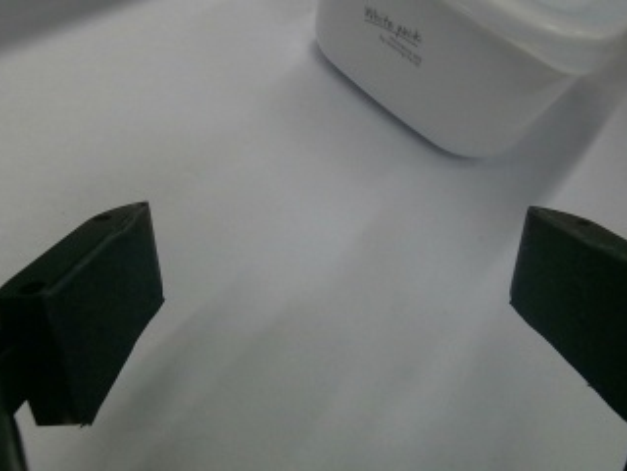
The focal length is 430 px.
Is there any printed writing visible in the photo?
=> Yes, there is some printed writing in view.
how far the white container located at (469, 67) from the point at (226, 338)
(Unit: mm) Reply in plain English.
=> Straight-line distance, the white container located at (469, 67) to the point at (226, 338): 120 mm.
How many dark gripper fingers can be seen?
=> Two gripper fingers.
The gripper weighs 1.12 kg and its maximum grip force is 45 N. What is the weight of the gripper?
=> The gripper weighs 1.12 kg.
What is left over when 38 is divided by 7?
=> The remainder is 3.
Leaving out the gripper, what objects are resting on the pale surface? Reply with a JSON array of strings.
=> ["white container"]
